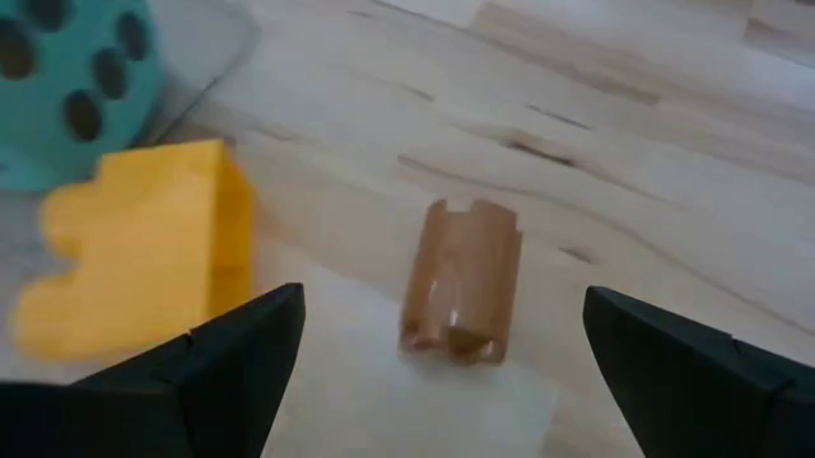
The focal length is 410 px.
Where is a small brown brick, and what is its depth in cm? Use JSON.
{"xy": [461, 293], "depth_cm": 11.6}
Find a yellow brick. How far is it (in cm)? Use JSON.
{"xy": [141, 248], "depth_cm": 11.8}
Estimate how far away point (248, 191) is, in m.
0.157
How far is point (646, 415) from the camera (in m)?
0.083
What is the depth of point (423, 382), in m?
0.131
